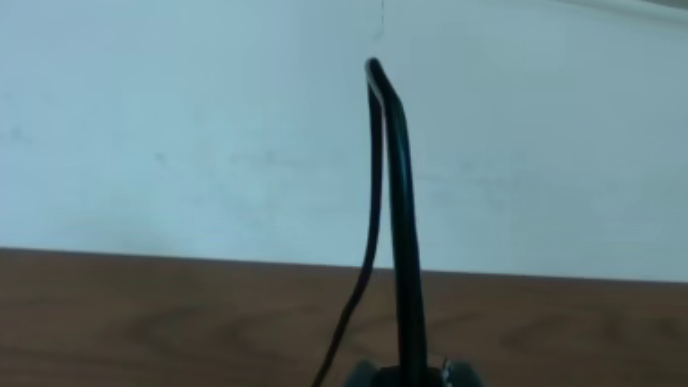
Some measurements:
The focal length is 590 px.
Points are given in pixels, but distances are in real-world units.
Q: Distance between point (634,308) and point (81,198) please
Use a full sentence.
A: Going straight from point (634,308) to point (81,198) covers 659 millimetres.
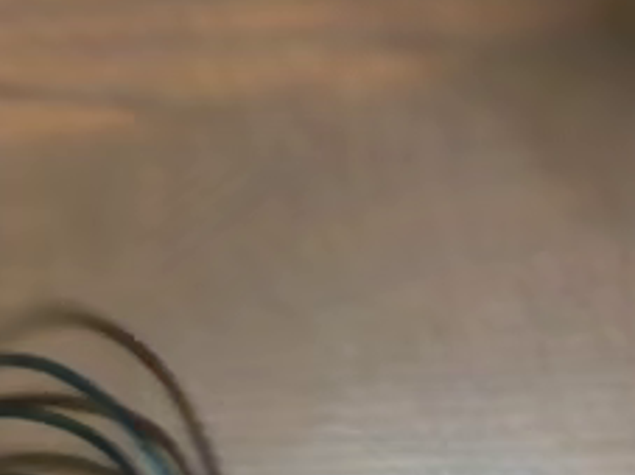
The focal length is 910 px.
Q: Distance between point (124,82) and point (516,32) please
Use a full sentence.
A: Going straight from point (124,82) to point (516,32) covers 122 millimetres.
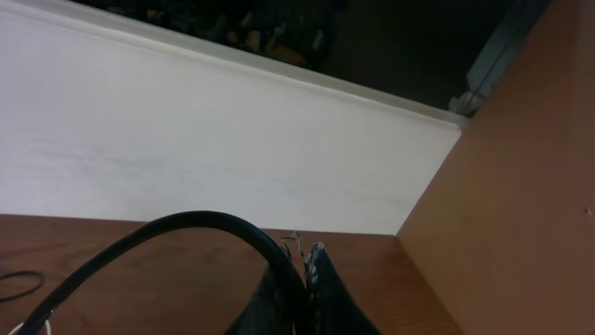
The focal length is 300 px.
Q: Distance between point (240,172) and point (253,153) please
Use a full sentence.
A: Going straight from point (240,172) to point (253,153) covers 53 millimetres.
